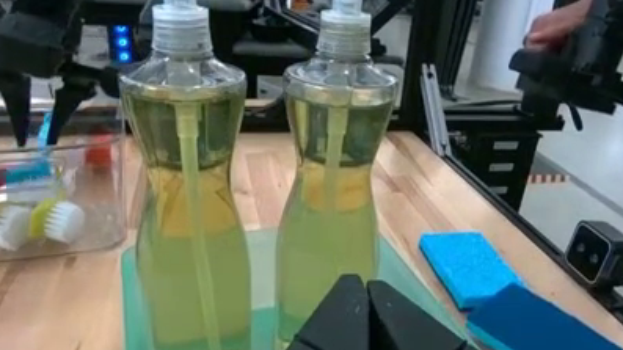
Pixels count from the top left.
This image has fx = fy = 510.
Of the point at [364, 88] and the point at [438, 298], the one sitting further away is the point at [438, 298].
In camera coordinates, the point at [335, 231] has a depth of 0.29 m.
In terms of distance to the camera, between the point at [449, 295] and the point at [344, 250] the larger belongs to the point at [449, 295].
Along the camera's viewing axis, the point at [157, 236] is 0.27 m out.
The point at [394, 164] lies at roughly 0.66 m from the camera.
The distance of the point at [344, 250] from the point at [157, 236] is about 0.11 m.
